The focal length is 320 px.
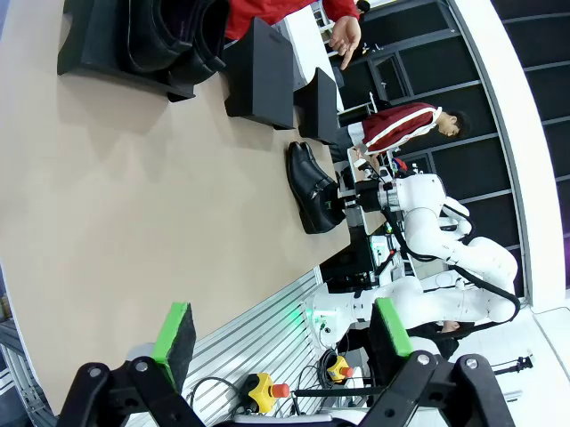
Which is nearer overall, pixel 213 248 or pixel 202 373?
pixel 213 248

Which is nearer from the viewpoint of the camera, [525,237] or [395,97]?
[525,237]

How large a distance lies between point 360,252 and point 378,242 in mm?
150

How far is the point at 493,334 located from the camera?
2.984 metres

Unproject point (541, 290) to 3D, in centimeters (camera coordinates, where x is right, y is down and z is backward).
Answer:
(333.1, 93.3, -315.8)

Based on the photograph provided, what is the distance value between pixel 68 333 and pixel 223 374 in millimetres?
470

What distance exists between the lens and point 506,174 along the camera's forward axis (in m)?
3.535

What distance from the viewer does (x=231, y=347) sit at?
729 millimetres

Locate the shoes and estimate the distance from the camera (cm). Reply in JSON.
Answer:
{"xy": [313, 187], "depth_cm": 88.1}

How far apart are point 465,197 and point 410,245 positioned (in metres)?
3.767

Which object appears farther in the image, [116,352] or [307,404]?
[307,404]

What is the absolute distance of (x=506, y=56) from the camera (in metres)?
3.157

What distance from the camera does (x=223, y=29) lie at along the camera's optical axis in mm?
400

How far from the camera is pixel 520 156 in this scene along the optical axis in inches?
127.87

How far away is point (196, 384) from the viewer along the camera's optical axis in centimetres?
59.7

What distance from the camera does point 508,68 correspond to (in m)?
3.169

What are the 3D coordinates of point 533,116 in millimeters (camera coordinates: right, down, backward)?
(3161, -1301, -3093)

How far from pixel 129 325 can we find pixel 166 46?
347 mm
